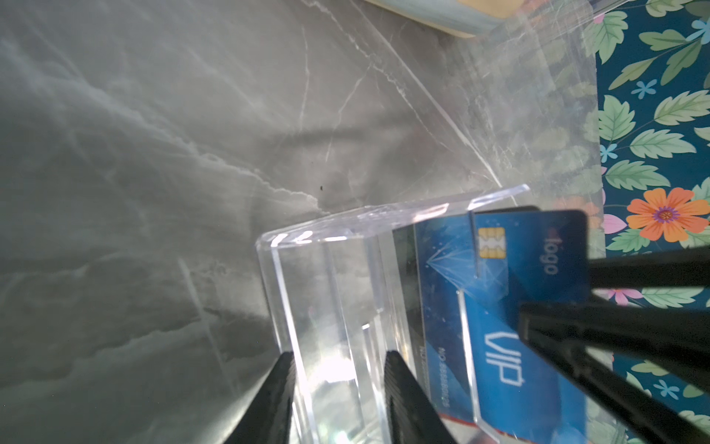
Relative to the camera, point (490, 181) sits at a depth of 21.1 centimeters.
Relative to the camera, point (582, 122) sits at a depth of 38.1 centimeters.
Relative to the camera, point (102, 230) sits at a depth of 7.6 centimeters.
Relative to the camera, point (185, 332) sits at a depth of 8.8 centimeters.
Relative to the camera, point (291, 427) sits at a depth of 10.6 centimeters.
Relative to the camera, point (168, 268) sits at a depth of 8.5 centimeters.
Point (635, 424) appears at a camera distance of 7.0 centimeters.
The straight-line distance between point (102, 230) and point (291, 427) is 10.0 centimeters.
